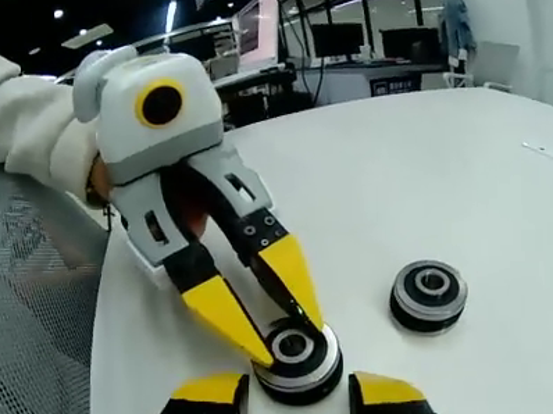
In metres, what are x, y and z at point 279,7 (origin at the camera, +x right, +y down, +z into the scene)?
(0.002, -0.514, 0.630)

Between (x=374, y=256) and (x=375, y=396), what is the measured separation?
124mm

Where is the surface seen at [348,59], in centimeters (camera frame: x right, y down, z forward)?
(65.6, -142.6, 250.0)

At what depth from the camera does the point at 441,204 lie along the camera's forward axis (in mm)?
234

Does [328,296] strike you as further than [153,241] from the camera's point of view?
Yes

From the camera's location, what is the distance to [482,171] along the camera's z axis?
0.909 ft

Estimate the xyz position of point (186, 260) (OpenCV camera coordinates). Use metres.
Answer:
(-0.042, 0.024, 0.132)

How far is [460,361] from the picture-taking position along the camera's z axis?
0.359 ft

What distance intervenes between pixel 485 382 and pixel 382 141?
0.364 meters

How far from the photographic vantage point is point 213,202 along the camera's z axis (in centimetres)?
16.2

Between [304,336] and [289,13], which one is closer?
[304,336]

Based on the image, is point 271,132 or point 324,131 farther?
point 271,132

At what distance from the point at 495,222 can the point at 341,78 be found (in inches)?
88.69

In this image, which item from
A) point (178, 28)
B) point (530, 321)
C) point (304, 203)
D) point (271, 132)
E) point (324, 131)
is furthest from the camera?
point (178, 28)

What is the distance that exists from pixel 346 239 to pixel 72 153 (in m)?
0.236

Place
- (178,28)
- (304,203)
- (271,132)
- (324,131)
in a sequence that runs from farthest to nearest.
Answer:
(178,28) → (271,132) → (324,131) → (304,203)

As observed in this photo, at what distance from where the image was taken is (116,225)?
33.3 centimetres

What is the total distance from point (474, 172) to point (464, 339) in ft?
0.745

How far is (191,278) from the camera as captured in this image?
0.416 feet

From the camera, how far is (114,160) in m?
0.130

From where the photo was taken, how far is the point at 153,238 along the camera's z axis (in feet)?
0.450

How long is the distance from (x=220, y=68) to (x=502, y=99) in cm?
450.1

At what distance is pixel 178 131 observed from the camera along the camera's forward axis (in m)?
0.140
